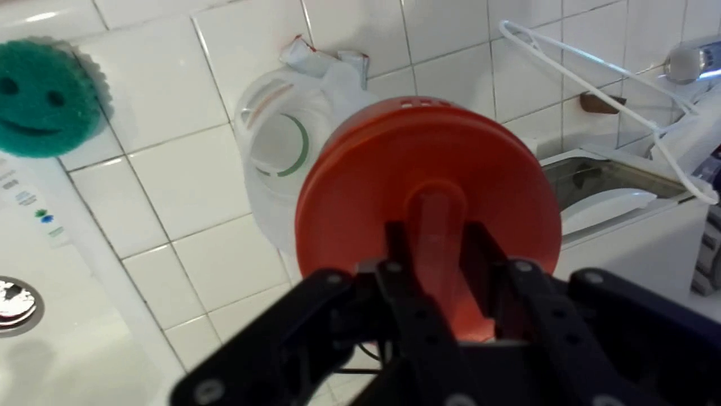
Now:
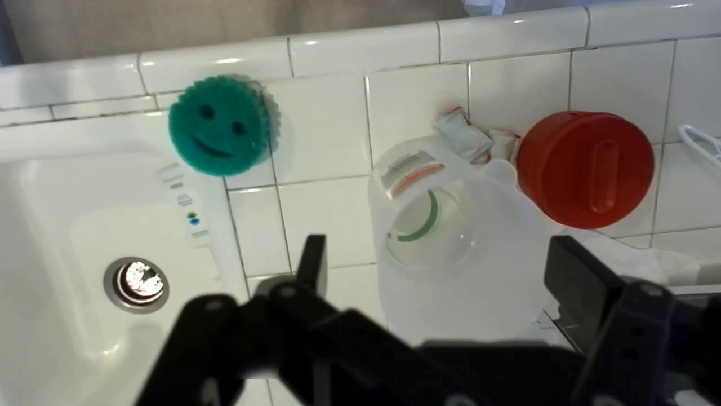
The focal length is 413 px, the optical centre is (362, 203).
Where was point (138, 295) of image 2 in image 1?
[6, 316]
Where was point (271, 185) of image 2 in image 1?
[119, 156]
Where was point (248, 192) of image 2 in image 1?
[94, 169]
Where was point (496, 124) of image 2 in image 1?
[340, 47]
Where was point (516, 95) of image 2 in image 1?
[353, 15]
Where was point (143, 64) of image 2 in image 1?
out of view
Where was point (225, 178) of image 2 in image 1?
[59, 158]
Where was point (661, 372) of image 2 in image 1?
on the gripper
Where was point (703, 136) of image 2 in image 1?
[519, 28]
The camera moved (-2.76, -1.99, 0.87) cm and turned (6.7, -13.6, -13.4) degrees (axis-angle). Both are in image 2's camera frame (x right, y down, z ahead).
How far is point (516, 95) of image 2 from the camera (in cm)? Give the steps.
Match in image 1: (353, 15)
Lens distortion: small
Without the rotation = (353, 15) rotated by (-6.7, 13.6, 13.4) degrees = (488, 79)
Shift in x = 488 − 516 = -28 px
Pixels from centre = 488 − 362 = 126 px
Depth = (focal length × move right − pixels from centre × move ahead) ÷ shift = (413 × (-2.76) − 126 × 0.87) ÷ (-28) = (-1139.88 − 109.62) ÷ (-28) = -1249.5 ÷ (-28) = 44.6 cm
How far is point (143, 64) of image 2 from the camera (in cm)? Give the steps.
Match in image 1: out of view, so can't triangulate
Depth ≈ 42.6 cm
